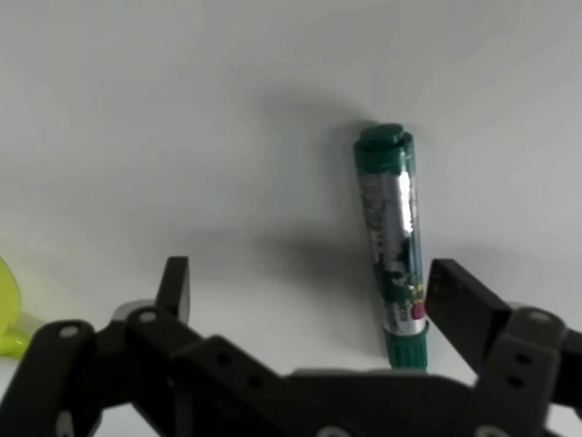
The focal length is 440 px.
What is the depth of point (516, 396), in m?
0.081
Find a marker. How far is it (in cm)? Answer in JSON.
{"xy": [385, 143], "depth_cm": 15.1}
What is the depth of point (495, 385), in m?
0.084
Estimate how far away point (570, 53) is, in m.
0.142
